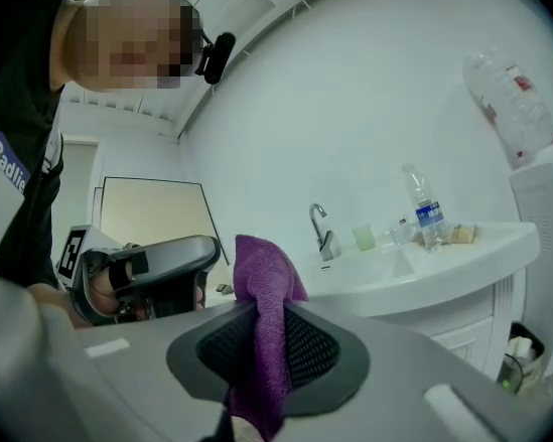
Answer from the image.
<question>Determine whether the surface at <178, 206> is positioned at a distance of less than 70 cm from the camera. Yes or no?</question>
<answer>No.</answer>
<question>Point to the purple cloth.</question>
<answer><259, 273></answer>
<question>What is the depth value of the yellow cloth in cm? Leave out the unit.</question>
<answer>No yellow cloth visible.</answer>
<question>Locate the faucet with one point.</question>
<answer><325, 250></answer>
